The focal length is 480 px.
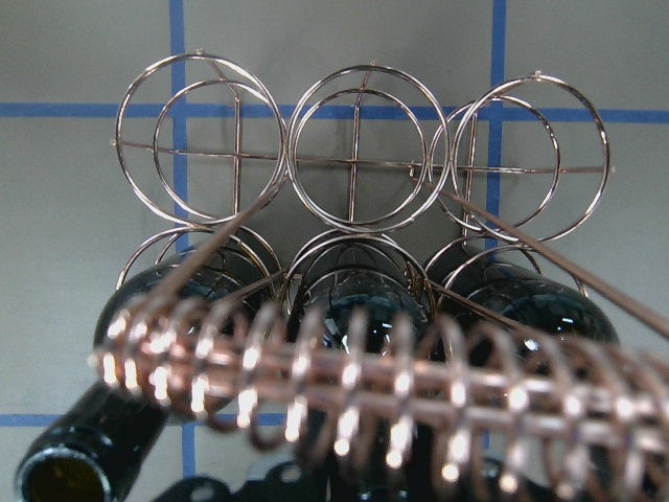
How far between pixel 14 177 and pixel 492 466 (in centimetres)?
38.6

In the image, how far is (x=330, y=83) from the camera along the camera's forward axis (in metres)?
0.36

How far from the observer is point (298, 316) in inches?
9.00

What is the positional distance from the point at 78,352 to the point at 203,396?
0.996 feet

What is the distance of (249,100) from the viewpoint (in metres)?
0.36

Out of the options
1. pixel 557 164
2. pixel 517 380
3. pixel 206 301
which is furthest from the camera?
pixel 557 164

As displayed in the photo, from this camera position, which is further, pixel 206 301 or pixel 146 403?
pixel 206 301

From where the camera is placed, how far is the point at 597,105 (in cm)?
36.5

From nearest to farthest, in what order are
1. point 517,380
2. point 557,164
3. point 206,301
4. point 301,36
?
point 517,380 → point 206,301 → point 557,164 → point 301,36

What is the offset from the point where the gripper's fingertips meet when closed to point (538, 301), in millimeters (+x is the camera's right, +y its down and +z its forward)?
(76, -37, 51)

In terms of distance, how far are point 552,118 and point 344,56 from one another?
16.4cm

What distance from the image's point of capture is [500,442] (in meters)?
0.40

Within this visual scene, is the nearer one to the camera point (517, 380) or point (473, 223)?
point (517, 380)

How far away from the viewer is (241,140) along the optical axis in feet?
1.18

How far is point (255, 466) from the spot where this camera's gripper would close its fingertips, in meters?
0.27

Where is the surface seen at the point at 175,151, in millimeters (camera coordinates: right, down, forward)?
(-122, -71, 355)

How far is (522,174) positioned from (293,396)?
305 mm

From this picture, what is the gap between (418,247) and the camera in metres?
0.37

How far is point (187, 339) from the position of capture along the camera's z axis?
0.14m

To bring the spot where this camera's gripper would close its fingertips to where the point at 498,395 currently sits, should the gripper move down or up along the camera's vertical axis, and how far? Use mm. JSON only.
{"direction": "up", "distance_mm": 22}

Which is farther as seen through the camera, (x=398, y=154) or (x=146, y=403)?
(x=398, y=154)

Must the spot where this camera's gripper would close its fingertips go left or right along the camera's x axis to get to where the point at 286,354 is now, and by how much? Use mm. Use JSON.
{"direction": "left", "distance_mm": 25}

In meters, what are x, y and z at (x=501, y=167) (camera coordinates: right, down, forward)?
(0.122, -0.061, 0.367)

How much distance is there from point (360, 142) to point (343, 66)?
57 mm

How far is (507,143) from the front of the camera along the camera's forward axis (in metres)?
0.37

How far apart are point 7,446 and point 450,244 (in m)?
0.39

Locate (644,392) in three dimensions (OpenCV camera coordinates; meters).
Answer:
(0.074, 0.035, 0.117)
